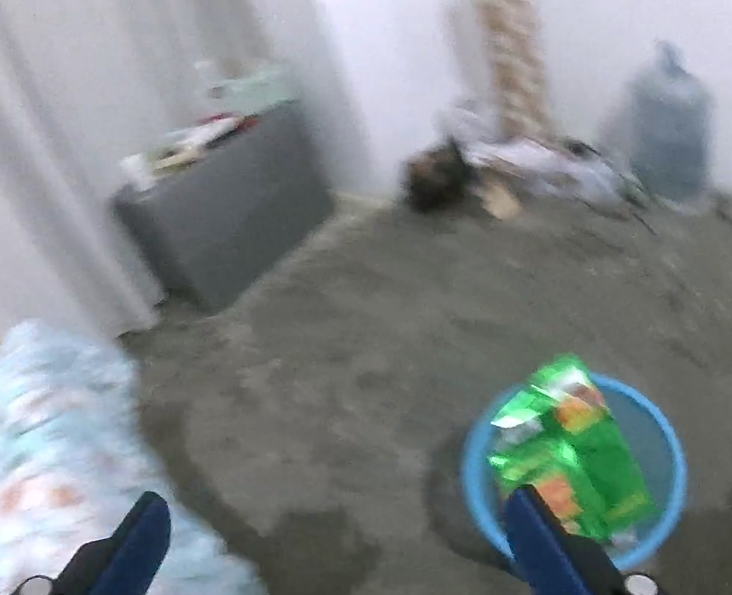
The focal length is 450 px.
- The spot at pixel (402, 319) — depth? Tell me briefly.
- Somewhere near 1.02 metres.
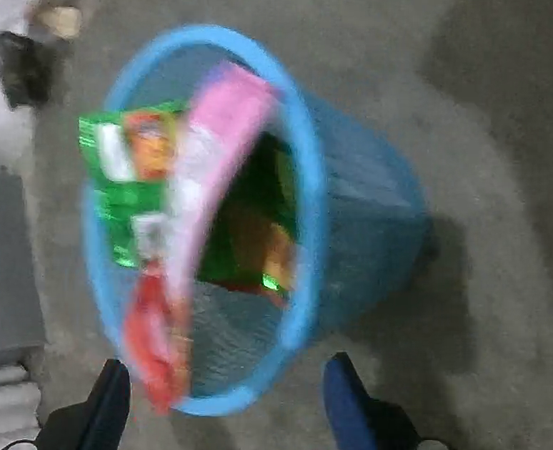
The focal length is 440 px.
- The spot at pixel (226, 446) — depth? Tell me briefly.
- Somewhere near 0.57 metres.
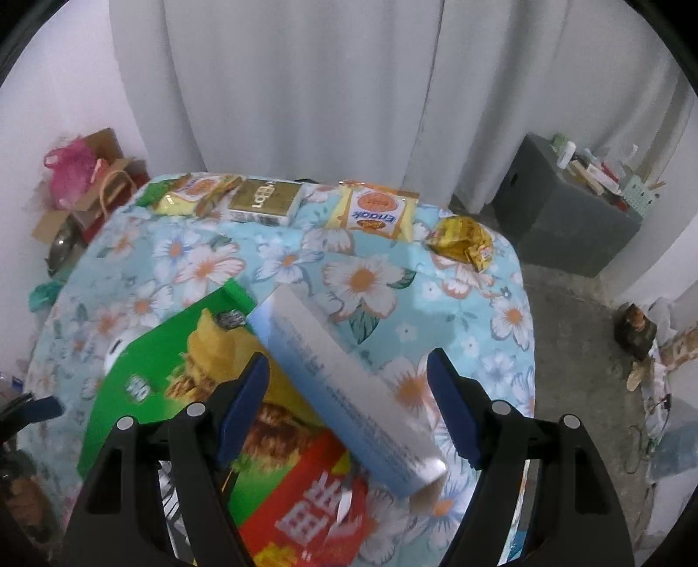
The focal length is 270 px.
- The spot at pixel (559, 308) — depth? Tell me briefly.
- Somewhere near 0.83 metres.
